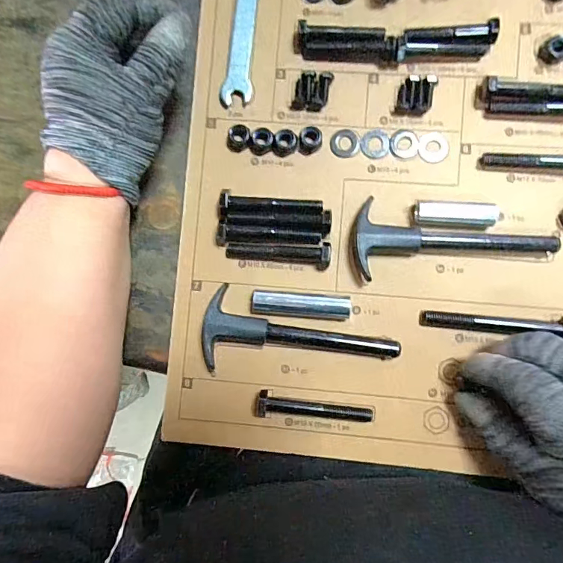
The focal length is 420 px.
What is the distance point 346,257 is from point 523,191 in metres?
0.13

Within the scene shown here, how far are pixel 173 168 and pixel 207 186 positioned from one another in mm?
31

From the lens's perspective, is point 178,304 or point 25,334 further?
point 178,304

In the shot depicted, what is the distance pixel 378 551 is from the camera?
0.803 ft

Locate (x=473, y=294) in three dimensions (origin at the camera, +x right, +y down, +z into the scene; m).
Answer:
(0.130, 0.009, 0.283)

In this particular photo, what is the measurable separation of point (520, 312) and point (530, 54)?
0.583ft

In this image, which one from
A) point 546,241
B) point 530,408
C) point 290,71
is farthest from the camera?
point 290,71

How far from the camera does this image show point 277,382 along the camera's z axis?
0.946 ft

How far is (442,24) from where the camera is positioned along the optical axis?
0.942 feet

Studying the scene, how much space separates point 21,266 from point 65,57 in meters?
0.12

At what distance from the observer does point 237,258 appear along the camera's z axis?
29.3cm

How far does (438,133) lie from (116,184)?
0.22 meters

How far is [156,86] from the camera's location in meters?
0.24

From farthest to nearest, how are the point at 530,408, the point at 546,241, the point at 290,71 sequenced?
the point at 290,71, the point at 546,241, the point at 530,408

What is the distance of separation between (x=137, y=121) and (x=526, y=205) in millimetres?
257

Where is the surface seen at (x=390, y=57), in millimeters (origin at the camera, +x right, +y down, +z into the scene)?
(76, -157, 291)

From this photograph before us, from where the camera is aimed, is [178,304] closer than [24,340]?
No

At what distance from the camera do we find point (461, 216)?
0.916ft

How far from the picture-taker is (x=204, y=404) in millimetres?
290

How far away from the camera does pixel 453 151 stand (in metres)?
0.29

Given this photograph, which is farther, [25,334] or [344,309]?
[344,309]

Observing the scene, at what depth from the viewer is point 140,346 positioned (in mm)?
303

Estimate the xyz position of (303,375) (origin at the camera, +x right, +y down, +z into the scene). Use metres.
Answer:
(0.015, 0.065, 0.287)
